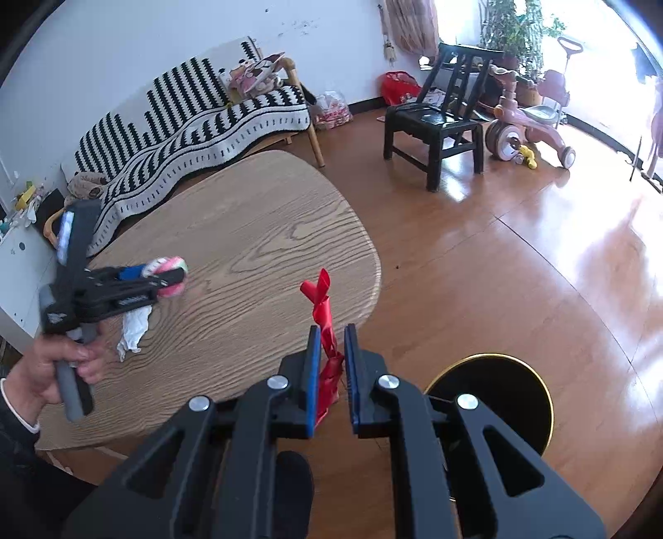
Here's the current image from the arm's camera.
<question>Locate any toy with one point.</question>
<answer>172,270</answer>
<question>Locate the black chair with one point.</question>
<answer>435,133</answer>
